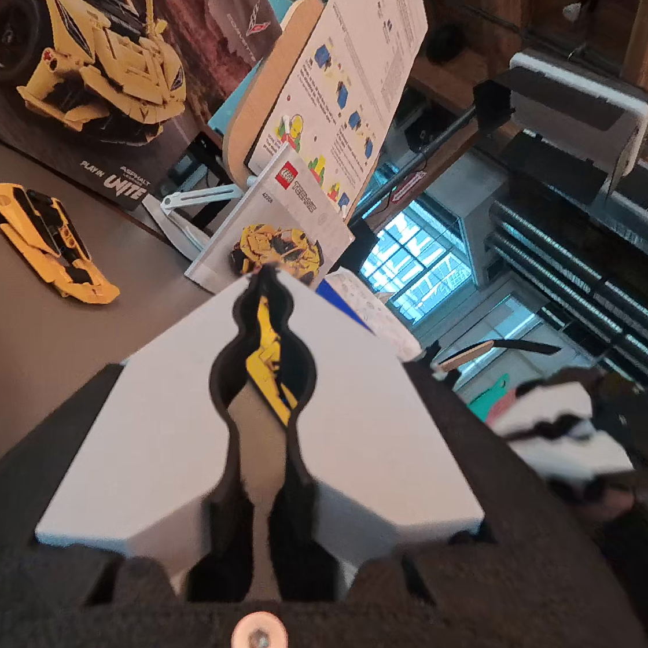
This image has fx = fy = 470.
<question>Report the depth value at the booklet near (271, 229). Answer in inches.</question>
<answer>22.6 inches</answer>
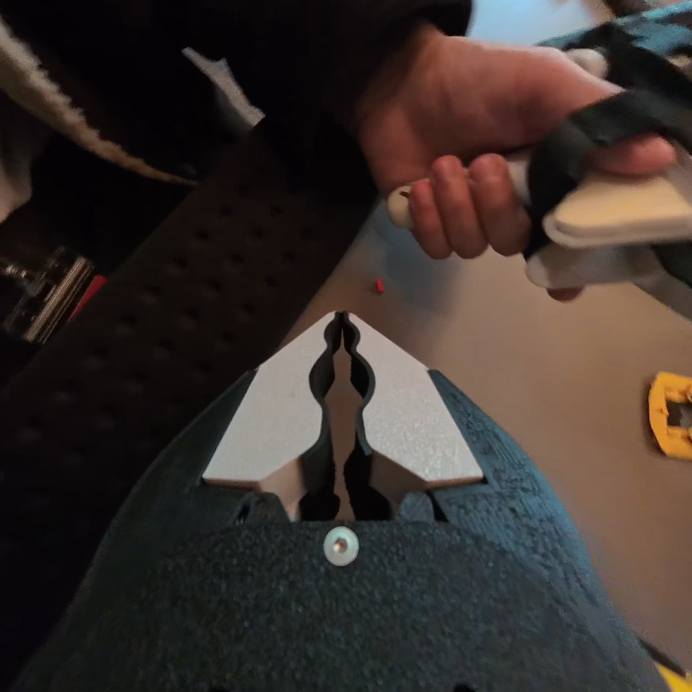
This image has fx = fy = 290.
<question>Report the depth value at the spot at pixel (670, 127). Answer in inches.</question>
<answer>4.0 inches</answer>
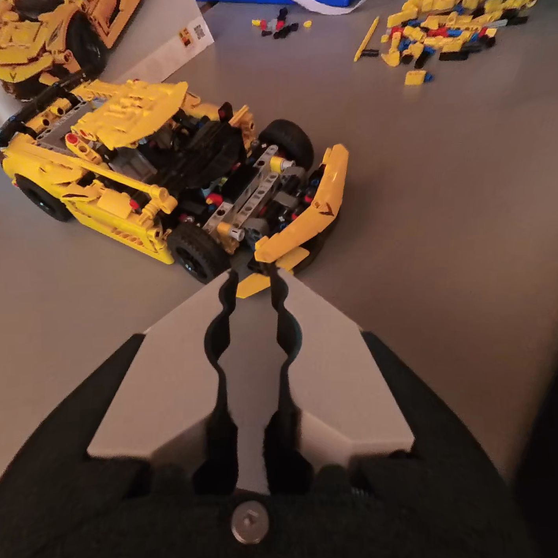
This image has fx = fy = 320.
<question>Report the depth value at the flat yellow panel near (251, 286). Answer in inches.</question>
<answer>7.6 inches</answer>
